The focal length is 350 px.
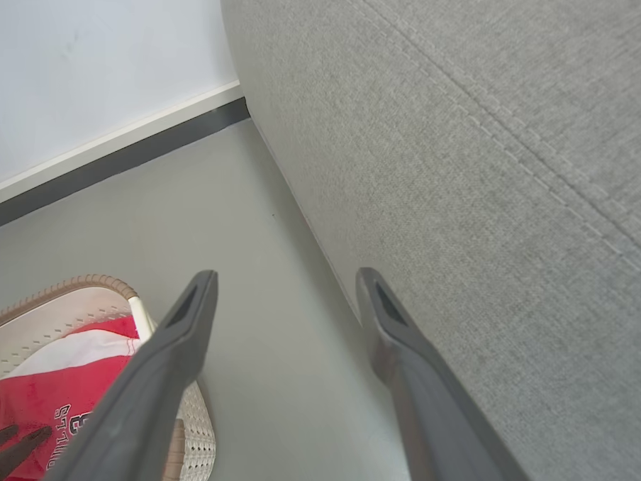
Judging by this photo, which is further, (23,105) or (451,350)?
(23,105)

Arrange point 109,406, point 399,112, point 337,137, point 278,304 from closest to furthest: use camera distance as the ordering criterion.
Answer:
point 109,406 < point 399,112 < point 337,137 < point 278,304

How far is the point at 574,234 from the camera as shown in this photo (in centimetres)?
10.8

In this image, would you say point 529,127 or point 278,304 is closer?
point 529,127

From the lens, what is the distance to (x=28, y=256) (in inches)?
21.66

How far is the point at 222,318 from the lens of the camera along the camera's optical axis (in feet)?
1.437

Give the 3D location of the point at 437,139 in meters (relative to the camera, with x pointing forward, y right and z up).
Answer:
(0.139, 0.045, 0.039)

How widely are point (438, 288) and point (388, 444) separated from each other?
269mm

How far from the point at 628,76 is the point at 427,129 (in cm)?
6.1

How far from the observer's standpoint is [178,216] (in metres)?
0.529

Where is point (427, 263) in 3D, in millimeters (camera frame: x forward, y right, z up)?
(154, 46, -10)

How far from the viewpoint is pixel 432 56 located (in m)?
0.141

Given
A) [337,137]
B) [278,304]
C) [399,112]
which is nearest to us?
[399,112]

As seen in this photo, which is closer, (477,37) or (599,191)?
(599,191)

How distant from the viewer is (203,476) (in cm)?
30.1

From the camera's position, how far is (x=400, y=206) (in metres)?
0.161

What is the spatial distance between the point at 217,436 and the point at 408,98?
38.7 centimetres

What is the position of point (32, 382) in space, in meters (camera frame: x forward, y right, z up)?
(0.333, -0.300, -0.148)

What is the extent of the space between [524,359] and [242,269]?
382 millimetres

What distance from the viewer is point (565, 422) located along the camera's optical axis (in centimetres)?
12.0

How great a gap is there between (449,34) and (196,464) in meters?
0.331

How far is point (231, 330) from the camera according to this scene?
1.407 ft

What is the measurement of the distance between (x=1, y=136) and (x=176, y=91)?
10.00 inches
